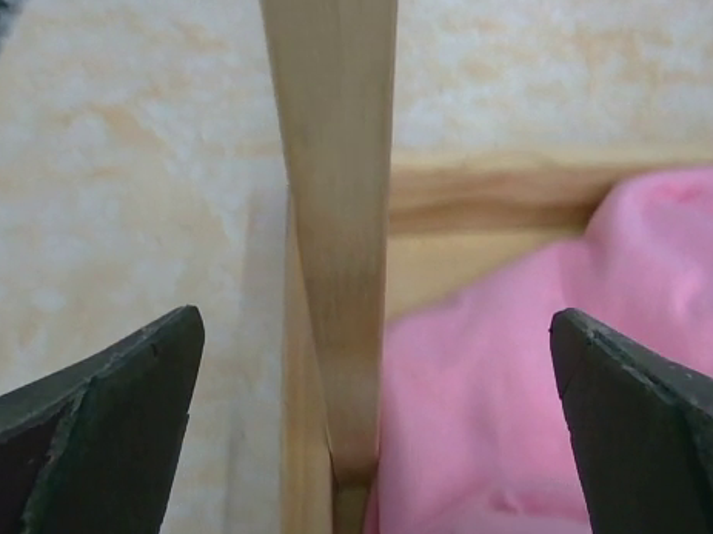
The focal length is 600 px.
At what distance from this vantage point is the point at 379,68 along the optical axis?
3.09 inches

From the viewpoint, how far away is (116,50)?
0.408 metres

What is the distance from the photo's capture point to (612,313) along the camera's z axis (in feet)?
0.780

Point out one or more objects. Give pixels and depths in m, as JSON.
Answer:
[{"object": "pink cloth", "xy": [704, 293], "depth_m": 0.217}]

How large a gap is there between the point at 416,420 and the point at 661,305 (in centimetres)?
10.3

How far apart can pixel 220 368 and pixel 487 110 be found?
0.732 feet

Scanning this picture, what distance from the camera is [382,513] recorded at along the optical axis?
204mm

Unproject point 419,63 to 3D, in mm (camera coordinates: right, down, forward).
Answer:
(42, -135, 394)

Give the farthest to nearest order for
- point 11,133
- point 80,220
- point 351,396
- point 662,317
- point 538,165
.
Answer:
point 11,133 > point 80,220 > point 538,165 > point 662,317 > point 351,396

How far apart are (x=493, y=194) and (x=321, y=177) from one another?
20.4 centimetres

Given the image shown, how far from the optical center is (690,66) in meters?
0.395

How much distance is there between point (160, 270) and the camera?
305 mm

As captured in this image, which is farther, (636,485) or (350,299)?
(350,299)

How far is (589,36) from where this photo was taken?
414mm

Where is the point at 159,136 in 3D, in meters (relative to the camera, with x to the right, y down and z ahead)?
(-0.117, -0.078, 0.359)

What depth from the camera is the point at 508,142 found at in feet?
1.150

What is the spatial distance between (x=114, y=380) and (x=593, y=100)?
0.354 metres
